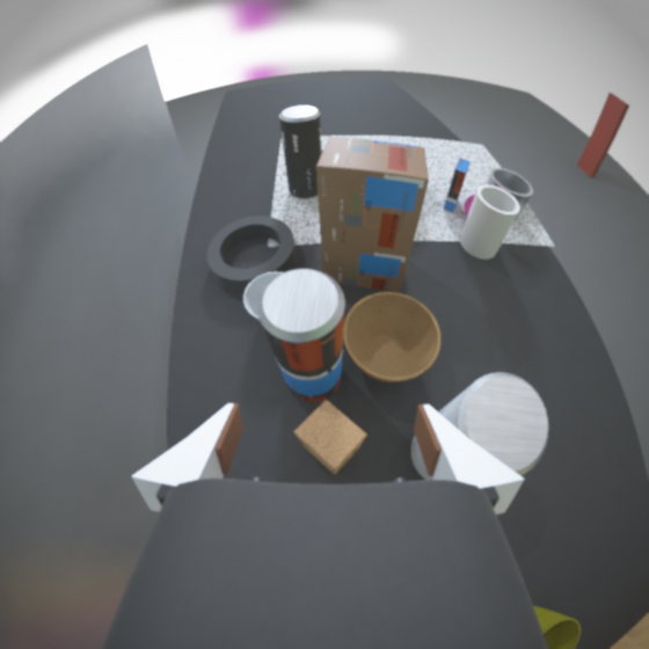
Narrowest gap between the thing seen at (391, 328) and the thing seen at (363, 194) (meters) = 0.033
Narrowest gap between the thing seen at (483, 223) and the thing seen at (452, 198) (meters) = 0.038
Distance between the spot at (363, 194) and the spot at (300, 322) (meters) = 0.134
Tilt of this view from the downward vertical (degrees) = 30
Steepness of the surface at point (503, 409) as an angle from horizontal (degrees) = 0
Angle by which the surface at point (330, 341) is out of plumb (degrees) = 0
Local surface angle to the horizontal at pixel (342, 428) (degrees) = 0
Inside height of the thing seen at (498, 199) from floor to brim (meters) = 0.073
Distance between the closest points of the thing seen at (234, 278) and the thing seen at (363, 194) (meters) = 0.039
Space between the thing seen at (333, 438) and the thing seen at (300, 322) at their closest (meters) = 0.022
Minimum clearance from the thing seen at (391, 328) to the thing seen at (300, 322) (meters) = 0.006
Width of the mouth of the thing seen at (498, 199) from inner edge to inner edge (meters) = 0.049
